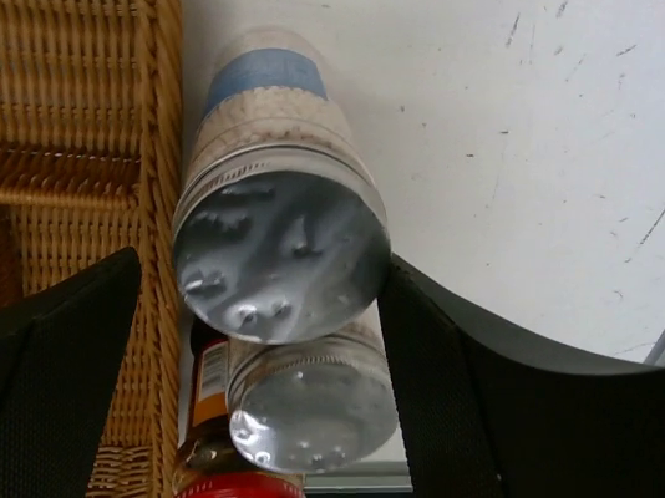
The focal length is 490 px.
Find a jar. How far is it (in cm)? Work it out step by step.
Location: (283, 243)
Edges: (186, 187), (374, 187)
Size in the image = 374 − 186 = 188 px
True size ≈ 4.9 cm
Depth = focal length × true size ÷ size in the image = 490 × 4.9 ÷ 188 = 12.8 cm
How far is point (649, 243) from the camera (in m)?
0.32
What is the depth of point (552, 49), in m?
0.25
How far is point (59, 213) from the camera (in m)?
0.28
